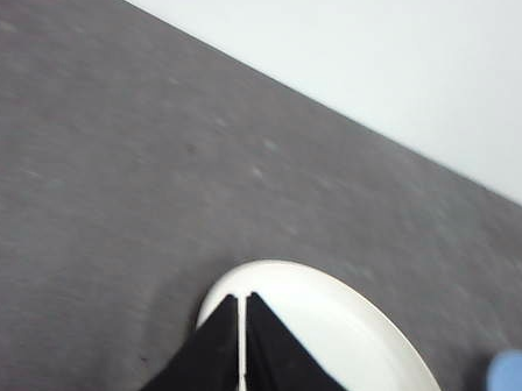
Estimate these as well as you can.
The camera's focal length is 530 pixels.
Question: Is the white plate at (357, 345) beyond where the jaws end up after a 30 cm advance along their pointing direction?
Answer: No.

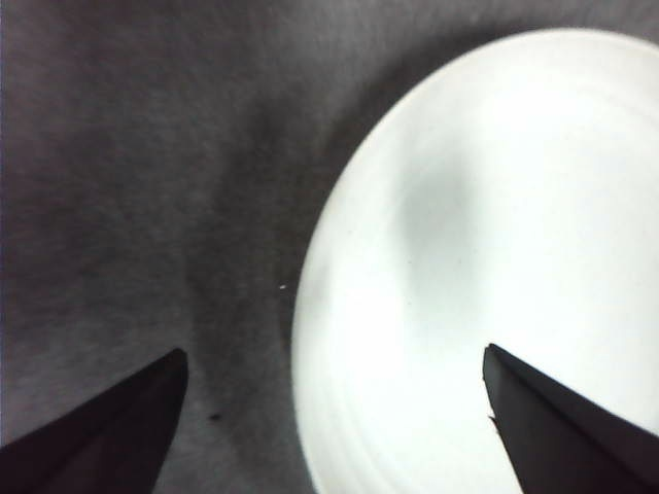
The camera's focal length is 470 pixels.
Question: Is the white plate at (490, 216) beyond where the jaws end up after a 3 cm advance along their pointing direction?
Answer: Yes.

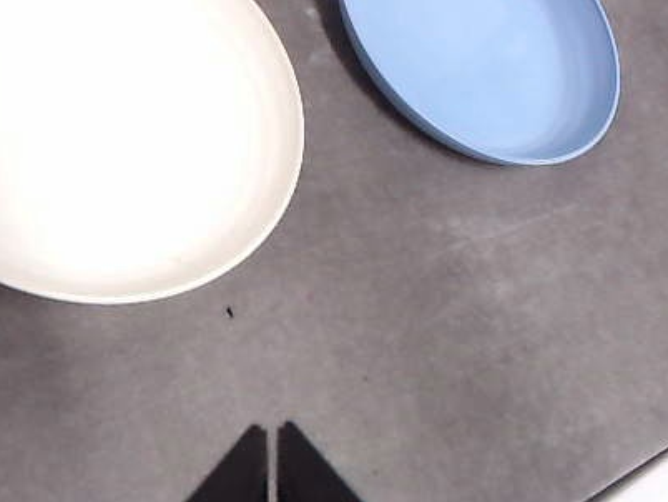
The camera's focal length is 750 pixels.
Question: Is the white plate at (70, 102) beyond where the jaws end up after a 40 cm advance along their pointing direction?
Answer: No.

